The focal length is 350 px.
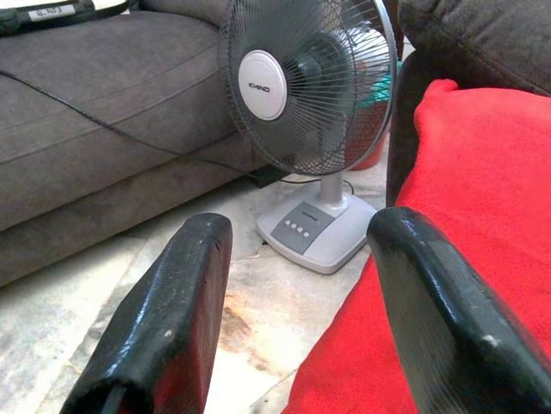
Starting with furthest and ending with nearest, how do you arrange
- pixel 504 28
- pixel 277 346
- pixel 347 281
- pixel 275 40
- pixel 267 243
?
pixel 267 243 > pixel 347 281 > pixel 277 346 > pixel 275 40 > pixel 504 28

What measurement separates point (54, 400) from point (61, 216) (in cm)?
32.2

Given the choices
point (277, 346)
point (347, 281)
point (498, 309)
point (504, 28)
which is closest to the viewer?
point (498, 309)

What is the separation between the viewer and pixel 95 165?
2.062ft

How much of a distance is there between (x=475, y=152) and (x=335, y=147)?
296 millimetres

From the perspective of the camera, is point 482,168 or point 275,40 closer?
point 482,168

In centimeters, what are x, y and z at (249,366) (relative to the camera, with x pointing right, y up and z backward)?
(-4.8, -28.7, -61.9)

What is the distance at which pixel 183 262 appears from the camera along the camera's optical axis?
70 millimetres

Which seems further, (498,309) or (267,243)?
(267,243)

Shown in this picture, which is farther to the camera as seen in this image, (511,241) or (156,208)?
(156,208)

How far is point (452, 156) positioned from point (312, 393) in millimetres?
275

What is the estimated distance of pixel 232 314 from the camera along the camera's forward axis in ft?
2.29

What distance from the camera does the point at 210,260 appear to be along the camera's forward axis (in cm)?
7.3

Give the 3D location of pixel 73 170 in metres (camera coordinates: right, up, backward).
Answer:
(-0.354, 0.061, -0.610)

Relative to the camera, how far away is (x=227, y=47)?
56.1cm

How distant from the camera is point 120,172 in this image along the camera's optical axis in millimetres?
670

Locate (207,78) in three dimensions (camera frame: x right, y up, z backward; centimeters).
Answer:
(-13.4, 24.4, -67.4)

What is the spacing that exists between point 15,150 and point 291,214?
535 millimetres

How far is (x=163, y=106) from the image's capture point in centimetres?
64.7

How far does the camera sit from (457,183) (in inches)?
10.98

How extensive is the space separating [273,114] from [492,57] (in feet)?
0.99

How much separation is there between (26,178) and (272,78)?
43.4 centimetres

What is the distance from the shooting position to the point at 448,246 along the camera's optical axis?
75mm
